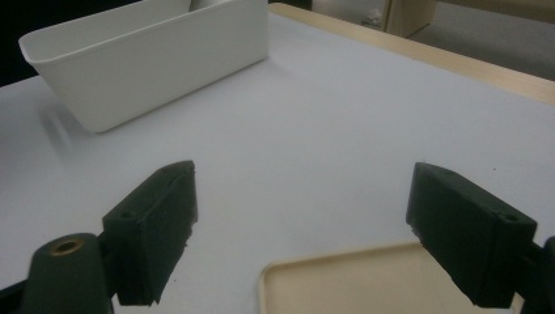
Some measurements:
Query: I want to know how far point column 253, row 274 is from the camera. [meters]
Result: 0.205 m.
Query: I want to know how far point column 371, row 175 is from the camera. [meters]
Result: 0.257 m.
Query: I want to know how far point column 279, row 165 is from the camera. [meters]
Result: 0.276 m.
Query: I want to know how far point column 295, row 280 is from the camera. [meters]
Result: 0.199 m.
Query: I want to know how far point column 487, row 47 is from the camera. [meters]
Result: 1.693 m.
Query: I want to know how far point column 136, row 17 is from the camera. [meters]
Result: 0.394 m.
